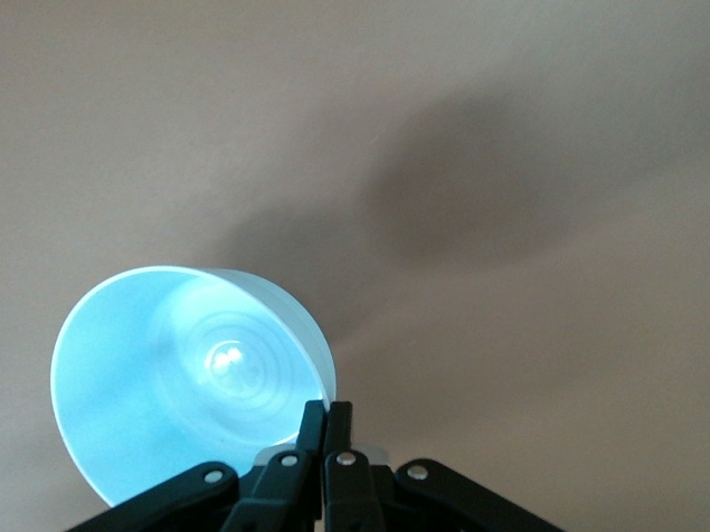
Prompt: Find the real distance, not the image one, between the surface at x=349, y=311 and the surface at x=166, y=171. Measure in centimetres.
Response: around 17.9 cm

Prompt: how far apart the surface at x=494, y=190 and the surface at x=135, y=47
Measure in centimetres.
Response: around 26.4 cm

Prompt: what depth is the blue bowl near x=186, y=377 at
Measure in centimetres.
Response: around 20.6 cm

